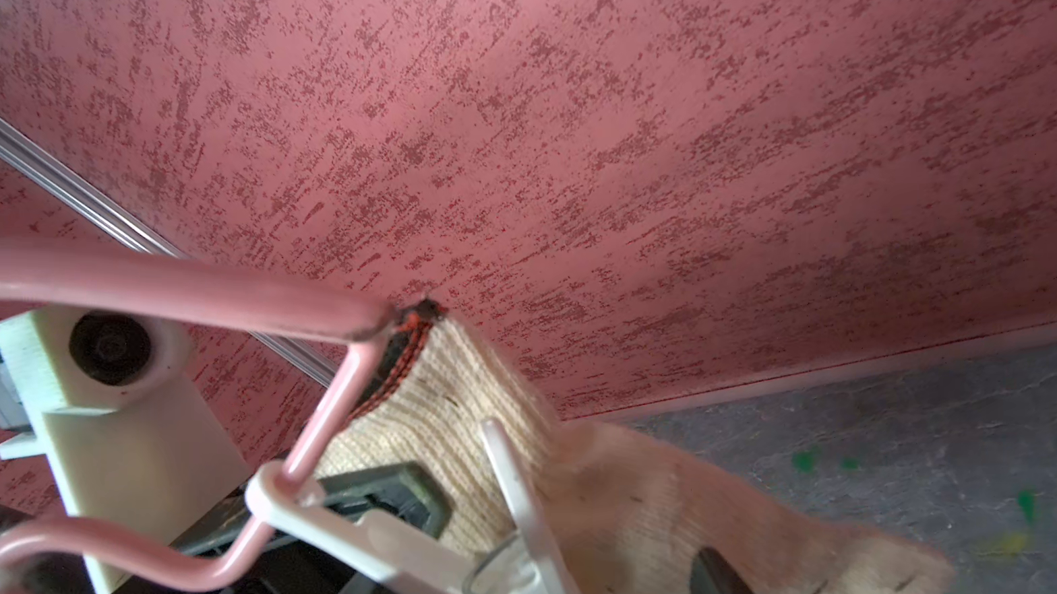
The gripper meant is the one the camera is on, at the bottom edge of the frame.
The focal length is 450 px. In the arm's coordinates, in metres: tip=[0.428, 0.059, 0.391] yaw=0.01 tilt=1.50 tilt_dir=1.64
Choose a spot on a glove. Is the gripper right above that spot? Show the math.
Glove: at (642, 504)
Spot straight below the gripper: (545, 578)
Error right in the picture: about 0.018 m
Error up in the picture: about 0.018 m
Picture right, in the arm's axes = (cos(yaw), sin(yaw)) = (cos(0.01), sin(0.01)) = (1.000, 0.010)
Picture up, in the arm's axes = (-sin(yaw), cos(yaw)) = (-0.010, 1.000)
Move = error right * picture right + error up * picture up = 0.018 * (1.000, 0.010) + 0.018 * (-0.010, 1.000) = (0.018, 0.018) m
Goal = tip + move = (0.428, 0.059) + (0.018, 0.018) = (0.446, 0.077) m
Length of the move = sqrt(0.018^2 + 0.018^2) = 0.025 m
Lined up (within 0.02 m)? 0.025 >= 0.02, so no
